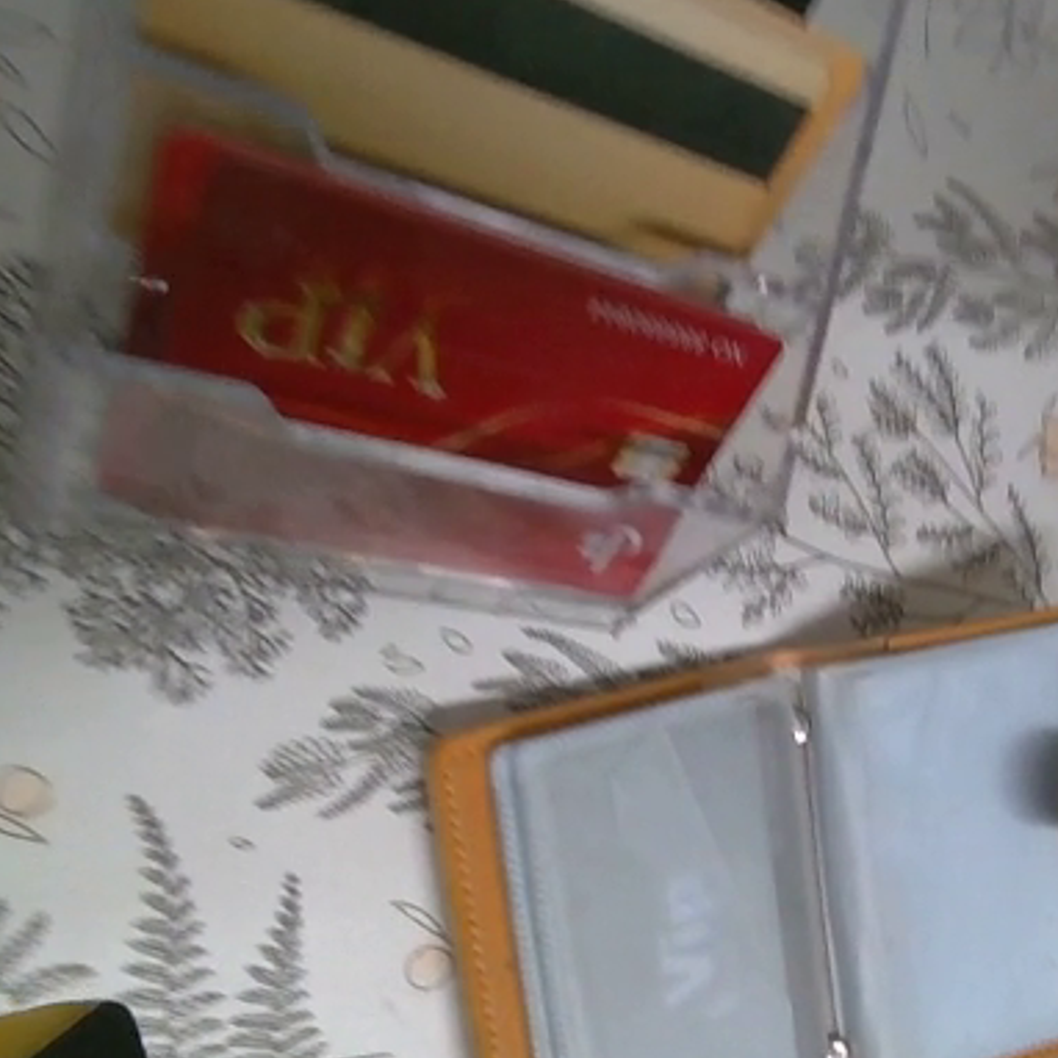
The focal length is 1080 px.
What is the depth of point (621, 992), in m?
0.20
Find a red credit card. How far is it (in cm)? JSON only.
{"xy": [383, 317], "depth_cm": 14.5}
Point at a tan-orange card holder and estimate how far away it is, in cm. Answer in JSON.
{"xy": [771, 893], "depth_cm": 21.4}
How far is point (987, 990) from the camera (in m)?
0.24
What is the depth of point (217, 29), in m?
0.13
